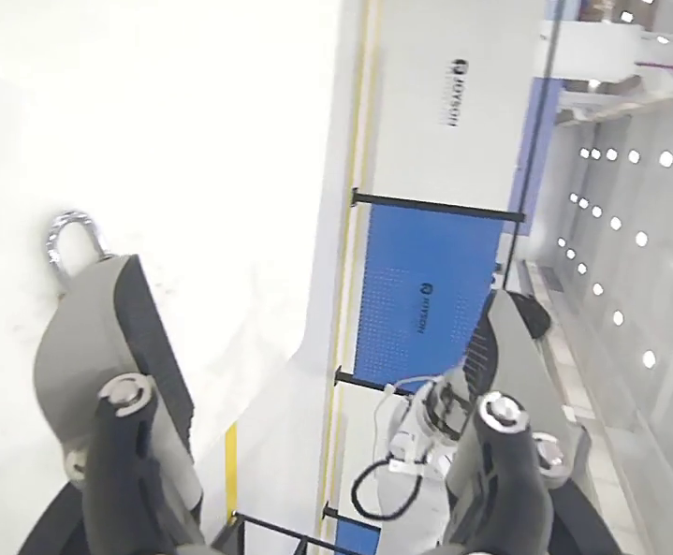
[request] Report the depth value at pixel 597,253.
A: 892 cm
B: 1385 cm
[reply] A
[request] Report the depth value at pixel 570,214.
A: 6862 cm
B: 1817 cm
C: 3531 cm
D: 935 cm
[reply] D
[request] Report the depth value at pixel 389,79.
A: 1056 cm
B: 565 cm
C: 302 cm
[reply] C
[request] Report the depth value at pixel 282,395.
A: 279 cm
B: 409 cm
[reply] A
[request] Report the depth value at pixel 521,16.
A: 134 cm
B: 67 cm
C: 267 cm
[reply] C
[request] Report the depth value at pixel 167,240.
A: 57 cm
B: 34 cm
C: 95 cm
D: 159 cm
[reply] B
